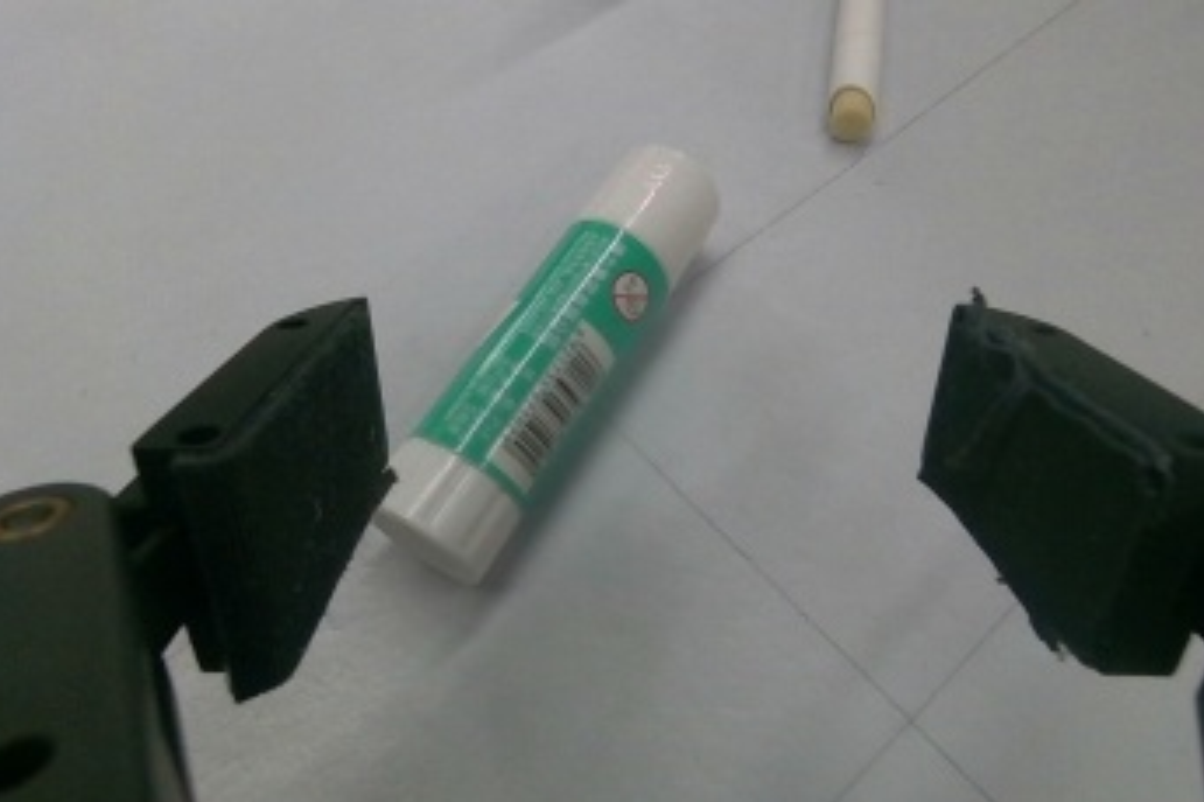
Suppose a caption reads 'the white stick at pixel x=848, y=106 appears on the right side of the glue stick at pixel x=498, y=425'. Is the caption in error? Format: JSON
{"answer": "no"}
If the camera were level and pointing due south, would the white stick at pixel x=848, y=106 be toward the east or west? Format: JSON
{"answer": "west"}
